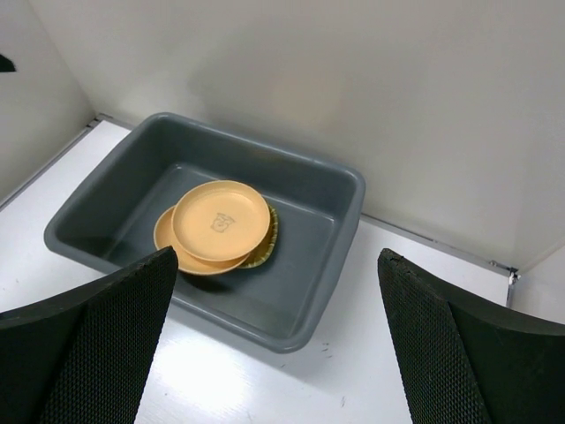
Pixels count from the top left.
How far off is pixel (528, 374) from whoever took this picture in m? About 0.06 metres
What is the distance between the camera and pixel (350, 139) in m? About 0.66 metres
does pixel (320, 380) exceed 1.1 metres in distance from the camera Nope
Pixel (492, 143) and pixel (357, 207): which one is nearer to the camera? Pixel (492, 143)
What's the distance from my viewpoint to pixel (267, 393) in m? About 0.60 metres
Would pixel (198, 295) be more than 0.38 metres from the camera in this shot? Yep
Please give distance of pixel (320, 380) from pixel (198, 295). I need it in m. About 0.28 metres
